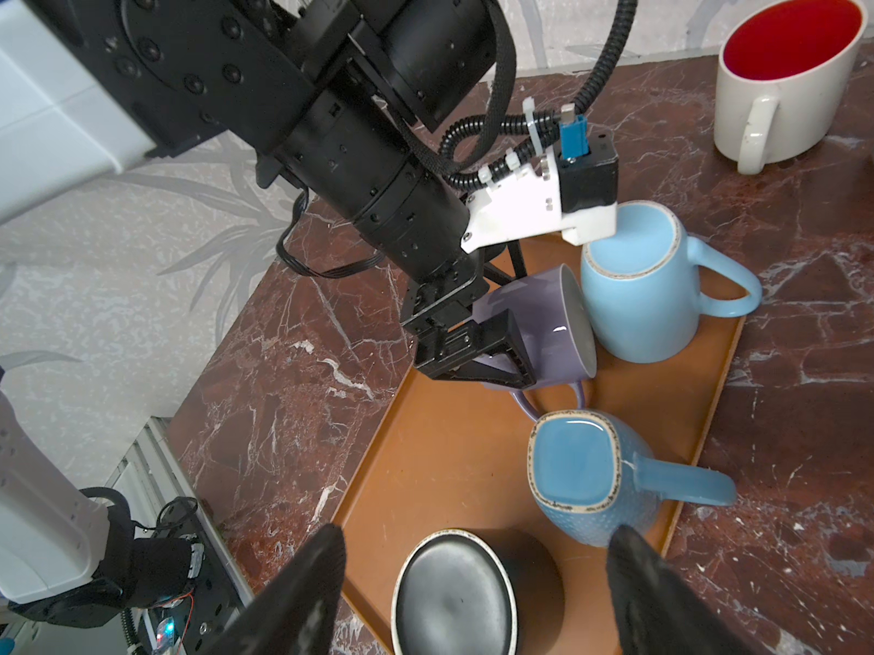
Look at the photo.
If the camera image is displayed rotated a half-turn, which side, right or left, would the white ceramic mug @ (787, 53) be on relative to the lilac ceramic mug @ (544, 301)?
left
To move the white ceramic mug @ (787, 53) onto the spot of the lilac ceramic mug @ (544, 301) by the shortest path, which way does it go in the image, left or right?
left
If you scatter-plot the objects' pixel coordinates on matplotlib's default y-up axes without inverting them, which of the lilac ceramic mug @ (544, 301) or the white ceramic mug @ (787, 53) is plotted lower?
the white ceramic mug
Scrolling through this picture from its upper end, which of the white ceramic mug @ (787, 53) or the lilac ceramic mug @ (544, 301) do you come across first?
the white ceramic mug
